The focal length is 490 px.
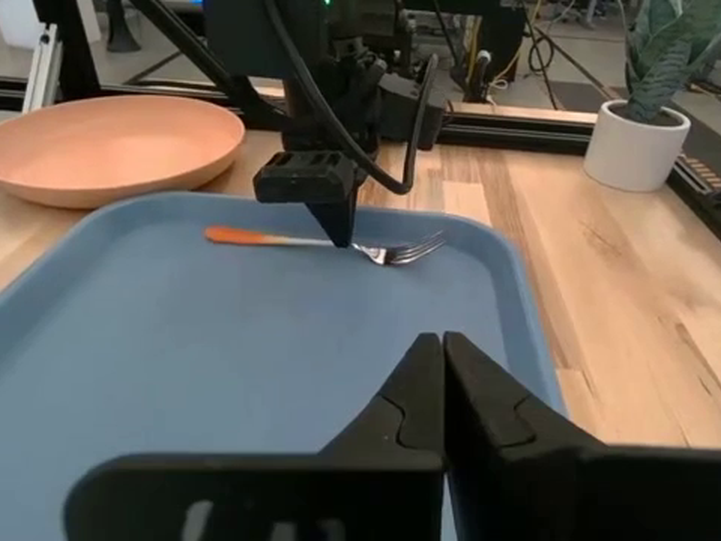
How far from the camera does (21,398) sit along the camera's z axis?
280mm

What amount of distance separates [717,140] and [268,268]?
3.990 meters

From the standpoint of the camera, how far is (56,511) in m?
0.230

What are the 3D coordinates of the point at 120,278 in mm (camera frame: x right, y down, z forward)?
(-179, 6, 372)

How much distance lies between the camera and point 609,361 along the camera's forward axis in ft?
1.060

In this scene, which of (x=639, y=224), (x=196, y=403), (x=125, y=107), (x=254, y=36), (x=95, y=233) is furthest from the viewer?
(x=125, y=107)

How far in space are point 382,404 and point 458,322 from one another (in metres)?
0.284

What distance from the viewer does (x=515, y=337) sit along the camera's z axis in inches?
12.72

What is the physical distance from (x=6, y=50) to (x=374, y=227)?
438.3cm

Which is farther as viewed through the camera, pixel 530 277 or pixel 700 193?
pixel 700 193

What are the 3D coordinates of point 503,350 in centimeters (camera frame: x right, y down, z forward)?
(9.7, 5.4, 32.6)

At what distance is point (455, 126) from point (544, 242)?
25.5 cm

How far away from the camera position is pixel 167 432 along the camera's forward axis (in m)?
0.266

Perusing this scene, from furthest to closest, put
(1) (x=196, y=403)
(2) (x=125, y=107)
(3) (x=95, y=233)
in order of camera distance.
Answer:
(2) (x=125, y=107) → (3) (x=95, y=233) → (1) (x=196, y=403)

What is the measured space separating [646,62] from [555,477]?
0.580 metres

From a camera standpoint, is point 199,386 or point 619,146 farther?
point 619,146

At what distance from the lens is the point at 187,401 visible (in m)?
0.283

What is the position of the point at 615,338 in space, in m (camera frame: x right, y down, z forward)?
(0.183, 0.049, 0.342)

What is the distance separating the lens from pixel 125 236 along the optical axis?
0.414 m

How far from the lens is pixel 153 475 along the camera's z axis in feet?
0.116

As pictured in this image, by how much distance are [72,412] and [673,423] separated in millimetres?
347

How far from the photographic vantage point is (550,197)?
52.2cm

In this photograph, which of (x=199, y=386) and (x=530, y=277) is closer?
(x=199, y=386)
